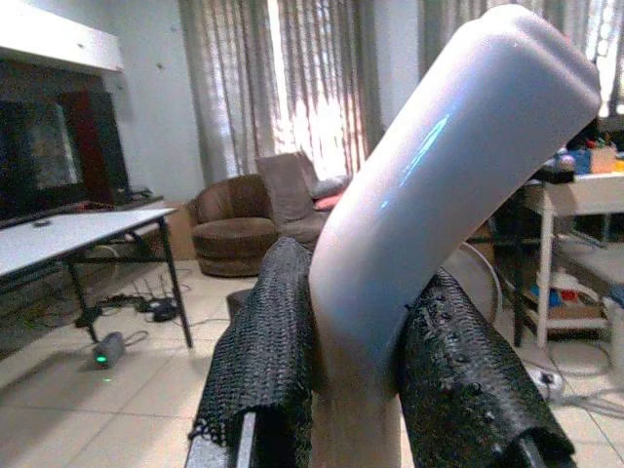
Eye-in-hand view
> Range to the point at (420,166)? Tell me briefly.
Approximately 6.7 centimetres.
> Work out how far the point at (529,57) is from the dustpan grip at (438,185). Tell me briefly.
Around 2.5 centimetres, point to point.
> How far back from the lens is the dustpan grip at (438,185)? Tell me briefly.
Looks like 6.7 centimetres.
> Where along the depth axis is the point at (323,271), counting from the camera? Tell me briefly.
7.5 centimetres from the camera.
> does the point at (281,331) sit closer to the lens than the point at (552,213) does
Yes
